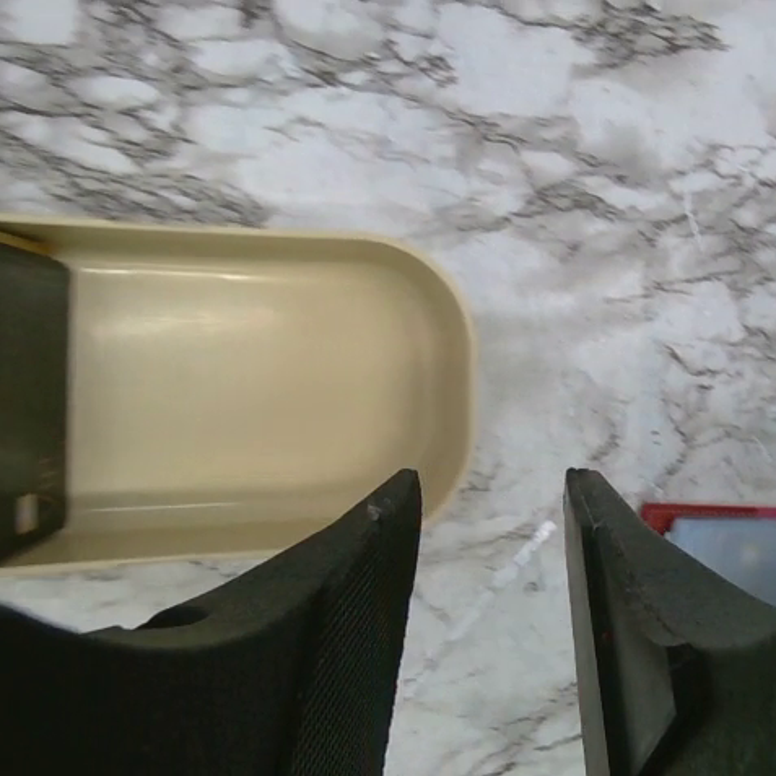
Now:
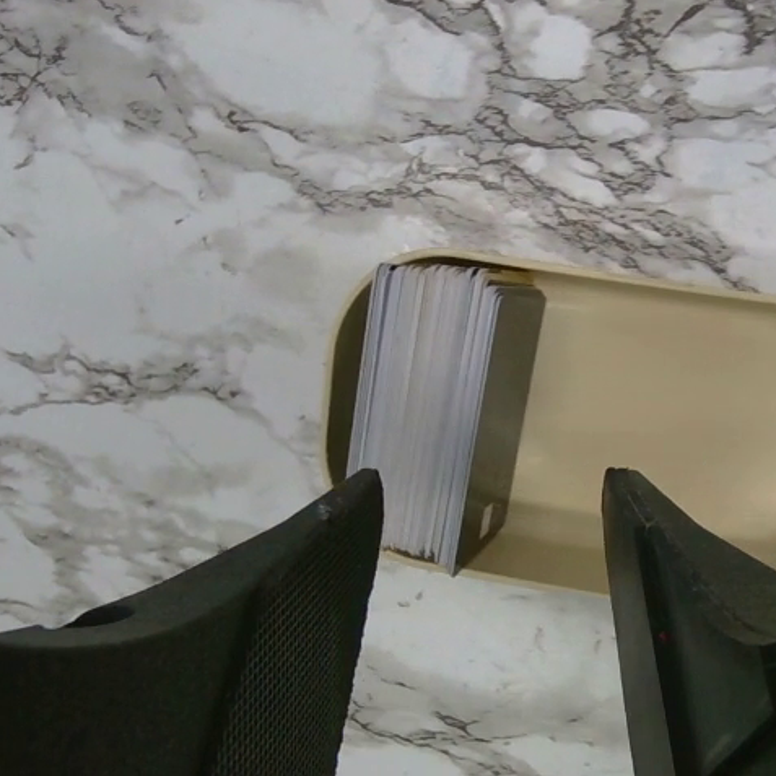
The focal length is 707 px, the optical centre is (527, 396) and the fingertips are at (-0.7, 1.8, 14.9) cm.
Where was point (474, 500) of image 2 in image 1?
[0, 492]
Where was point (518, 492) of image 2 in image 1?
[85, 481]
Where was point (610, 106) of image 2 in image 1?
[113, 73]
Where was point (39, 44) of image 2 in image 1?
out of view
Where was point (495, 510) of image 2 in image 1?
[41, 502]
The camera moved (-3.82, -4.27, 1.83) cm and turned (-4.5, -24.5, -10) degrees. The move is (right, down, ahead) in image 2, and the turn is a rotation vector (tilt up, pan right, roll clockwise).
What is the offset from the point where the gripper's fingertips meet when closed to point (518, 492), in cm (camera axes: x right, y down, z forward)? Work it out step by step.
In image 1: (85, 481)
Lens distortion: small
Corrected for the turn = (85, 481) rotated by (4.5, 24.5, 10) degrees = (431, 374)
Shift in y = 374 - 492 = -118 px
Pixels from centre = 374 - 396 = -22 px
Depth = (focal length × move down - pixels from centre × move ahead) / shift = (707 × (-4.27) - (-22) × 1.83) / (-118) = (-3018.89 - (-40.26)) / (-118) = -2978.63 / (-118) = 25.2 cm
Right of the camera = (x - centre x) × depth / focal length = (518 - 527) × 25.2 / 707 = -0.3 cm
Down from the camera = (y - centre y) × depth / focal length = (492 - 396) × 25.2 / 707 = 3.4 cm
From the fingertips = (right, down, depth) - fingertips = (-0.3, 3.4, 25.2) - (-0.7, 1.8, 14.9) = (0.4, 1.6, 10.3) cm
Between the fingers? no
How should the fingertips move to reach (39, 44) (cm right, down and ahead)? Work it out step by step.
In image 1: out of view, so can't triangulate
Depth by eye ≈ 26.2 cm
Right of the camera ≈ -18.3 cm
Down from the camera ≈ -13.2 cm
From the fingertips = (right, down, depth) - fingertips = (-18.3, -13.2, 26.2) - (-0.7, 1.8, 14.9) = (-17.6, -15.0, 11.3) cm
Between the fingers? no
